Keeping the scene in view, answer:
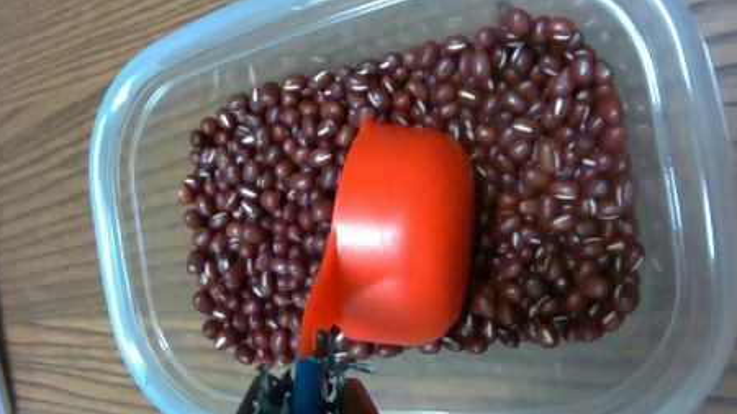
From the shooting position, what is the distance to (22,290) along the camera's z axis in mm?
285

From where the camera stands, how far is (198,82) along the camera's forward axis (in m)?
0.15

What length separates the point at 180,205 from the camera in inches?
6.87

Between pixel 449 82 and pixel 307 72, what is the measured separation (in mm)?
42

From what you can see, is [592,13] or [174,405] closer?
[592,13]

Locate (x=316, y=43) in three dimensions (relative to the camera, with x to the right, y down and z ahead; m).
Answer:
(-0.014, -0.045, 0.145)

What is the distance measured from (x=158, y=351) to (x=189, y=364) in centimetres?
1.0

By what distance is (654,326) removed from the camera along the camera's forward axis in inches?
6.64

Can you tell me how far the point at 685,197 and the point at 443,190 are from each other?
51 mm

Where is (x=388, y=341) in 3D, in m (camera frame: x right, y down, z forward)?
(0.005, 0.035, 0.140)

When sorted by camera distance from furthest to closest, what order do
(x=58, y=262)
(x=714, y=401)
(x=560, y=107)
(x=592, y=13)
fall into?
(x=58, y=262)
(x=714, y=401)
(x=560, y=107)
(x=592, y=13)

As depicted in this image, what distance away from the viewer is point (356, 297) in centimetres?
13.1

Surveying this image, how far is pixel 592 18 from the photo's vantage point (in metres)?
0.12

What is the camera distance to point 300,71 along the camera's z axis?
0.521 feet

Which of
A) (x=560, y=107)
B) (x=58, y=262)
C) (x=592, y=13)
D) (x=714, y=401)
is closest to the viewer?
(x=592, y=13)

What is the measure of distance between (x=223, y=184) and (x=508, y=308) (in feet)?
0.31

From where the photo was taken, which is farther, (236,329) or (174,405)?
(236,329)

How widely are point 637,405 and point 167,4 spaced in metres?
0.23

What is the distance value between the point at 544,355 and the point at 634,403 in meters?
0.08

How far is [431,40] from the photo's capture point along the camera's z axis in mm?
150

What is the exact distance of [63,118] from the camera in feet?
0.86

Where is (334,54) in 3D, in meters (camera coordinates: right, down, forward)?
(-0.010, -0.044, 0.152)

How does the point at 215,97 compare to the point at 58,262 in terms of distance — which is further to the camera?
the point at 58,262
